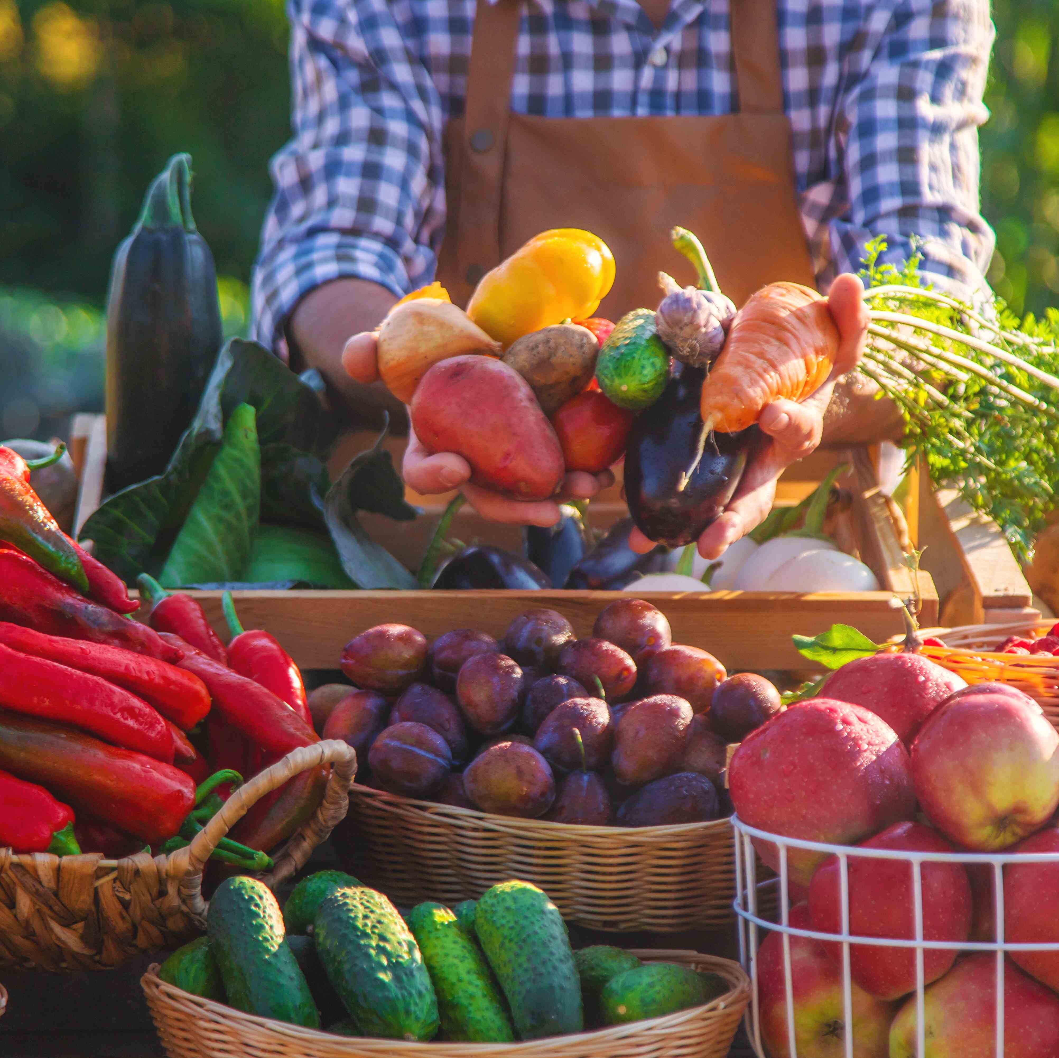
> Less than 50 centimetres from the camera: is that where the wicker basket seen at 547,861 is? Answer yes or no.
no
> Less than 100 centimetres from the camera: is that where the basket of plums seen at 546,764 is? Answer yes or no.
yes
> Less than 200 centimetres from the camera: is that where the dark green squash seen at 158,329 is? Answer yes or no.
yes
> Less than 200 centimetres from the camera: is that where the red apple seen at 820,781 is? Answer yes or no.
yes
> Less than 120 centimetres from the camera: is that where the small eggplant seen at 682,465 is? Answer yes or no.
yes
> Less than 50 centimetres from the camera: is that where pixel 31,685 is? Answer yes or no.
no
